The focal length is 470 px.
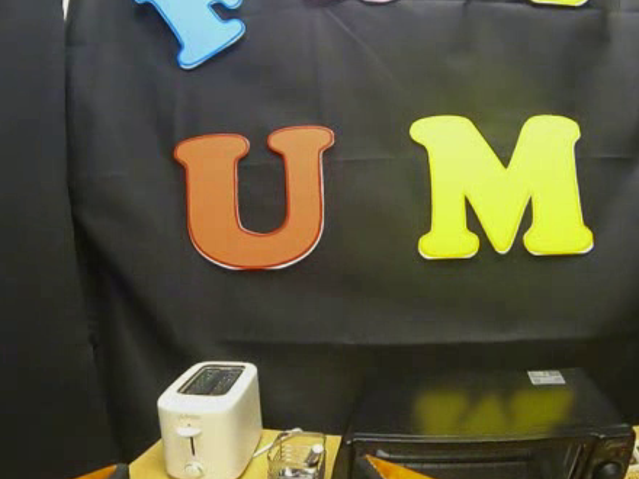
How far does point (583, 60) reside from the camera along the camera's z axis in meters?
0.787

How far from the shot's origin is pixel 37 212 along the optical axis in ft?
2.424

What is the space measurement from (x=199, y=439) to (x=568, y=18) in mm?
1124

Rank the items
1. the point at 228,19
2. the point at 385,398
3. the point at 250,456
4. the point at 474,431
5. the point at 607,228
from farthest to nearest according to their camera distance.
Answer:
the point at 228,19, the point at 607,228, the point at 250,456, the point at 385,398, the point at 474,431

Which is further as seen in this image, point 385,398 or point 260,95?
point 260,95

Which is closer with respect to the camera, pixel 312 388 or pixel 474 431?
pixel 474 431

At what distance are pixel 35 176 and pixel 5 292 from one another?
253 mm

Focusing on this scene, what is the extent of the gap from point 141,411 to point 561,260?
91.6cm

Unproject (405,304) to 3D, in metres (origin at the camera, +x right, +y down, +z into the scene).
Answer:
(0.154, 0.126, 0.800)

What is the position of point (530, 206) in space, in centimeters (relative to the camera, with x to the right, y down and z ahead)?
(39.1, -7.2, 79.4)

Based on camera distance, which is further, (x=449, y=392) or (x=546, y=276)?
(x=546, y=276)

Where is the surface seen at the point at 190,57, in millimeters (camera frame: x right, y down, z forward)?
(-249, -432, 866)

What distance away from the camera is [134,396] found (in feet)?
2.909

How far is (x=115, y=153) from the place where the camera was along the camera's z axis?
2.748ft

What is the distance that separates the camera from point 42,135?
2.465ft

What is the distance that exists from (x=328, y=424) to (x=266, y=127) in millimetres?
645

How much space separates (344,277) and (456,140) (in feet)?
1.161

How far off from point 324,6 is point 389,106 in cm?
27.6

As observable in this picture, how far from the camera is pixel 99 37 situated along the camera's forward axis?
0.846 metres

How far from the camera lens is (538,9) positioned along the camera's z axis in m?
0.790

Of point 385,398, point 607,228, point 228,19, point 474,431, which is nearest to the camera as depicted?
point 474,431

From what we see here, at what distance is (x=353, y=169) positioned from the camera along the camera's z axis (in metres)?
0.838

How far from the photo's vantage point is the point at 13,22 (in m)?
0.676
